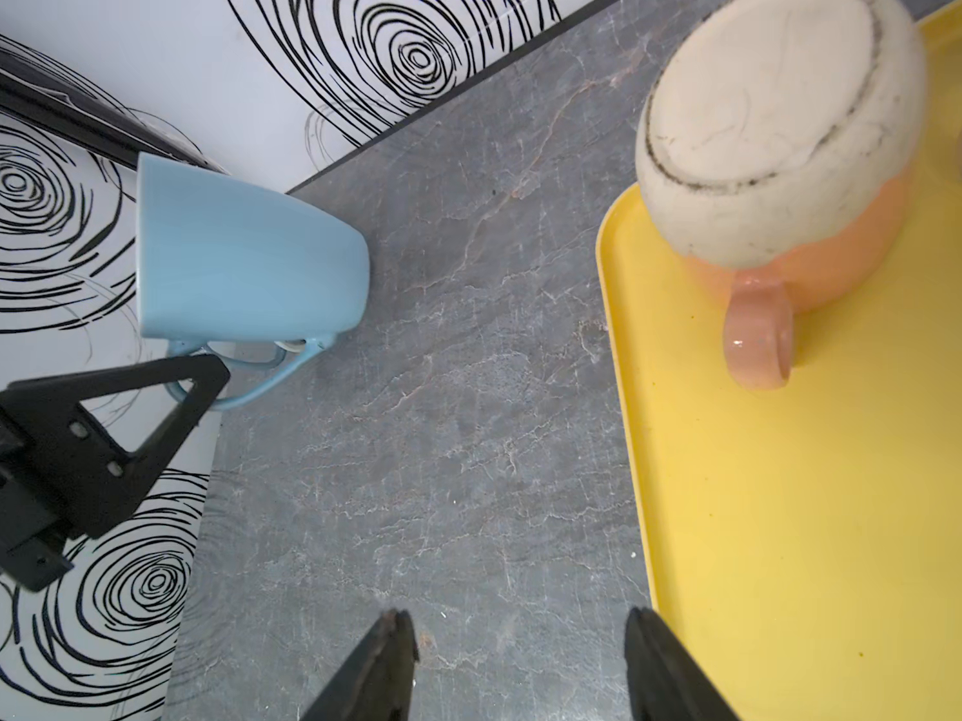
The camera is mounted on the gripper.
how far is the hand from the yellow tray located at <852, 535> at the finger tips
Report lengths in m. approximately 0.157 meters
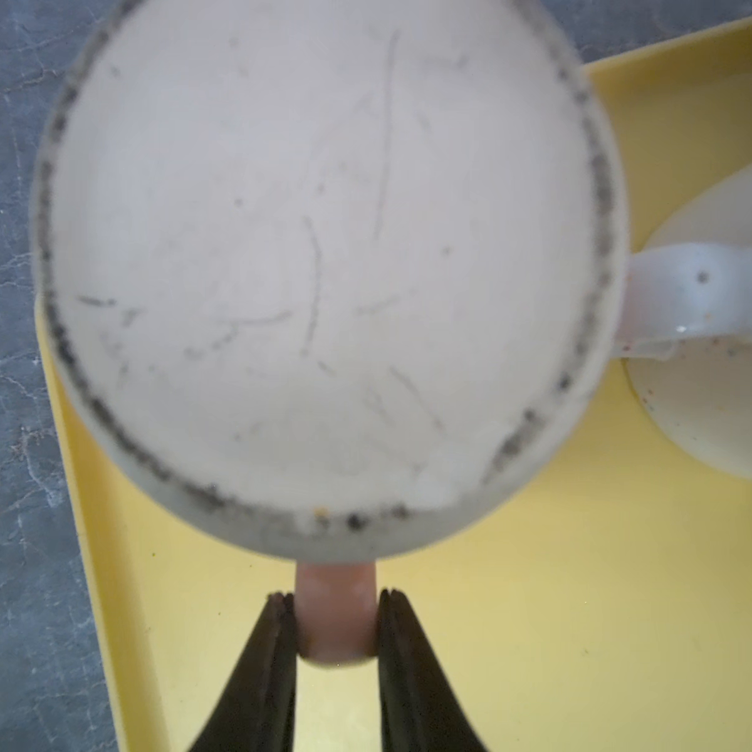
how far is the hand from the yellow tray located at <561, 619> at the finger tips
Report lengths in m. approximately 0.086 meters
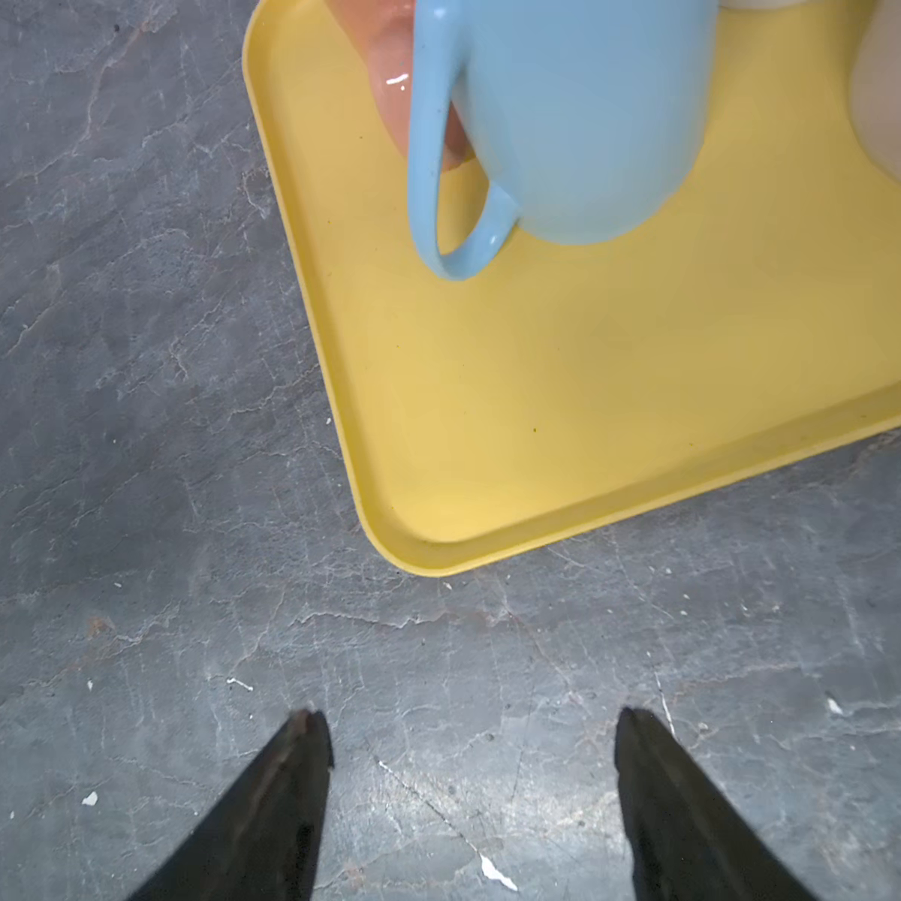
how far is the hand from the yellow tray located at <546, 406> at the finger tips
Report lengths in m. approximately 0.121 meters
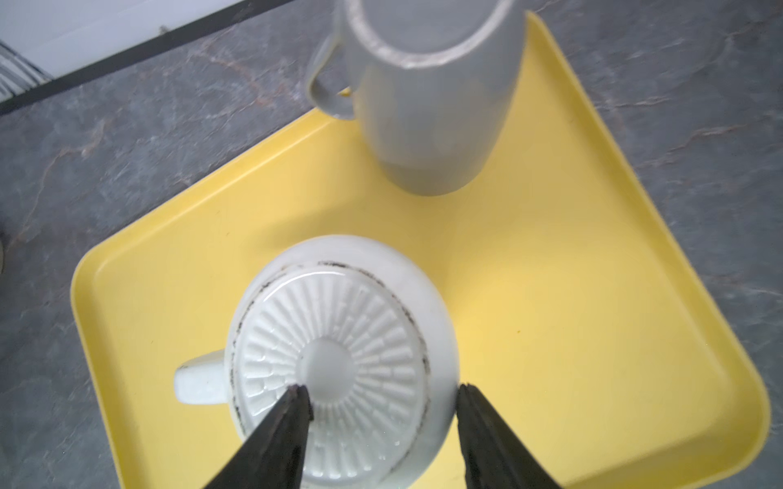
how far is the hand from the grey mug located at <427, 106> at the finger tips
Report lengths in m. approximately 0.098 meters
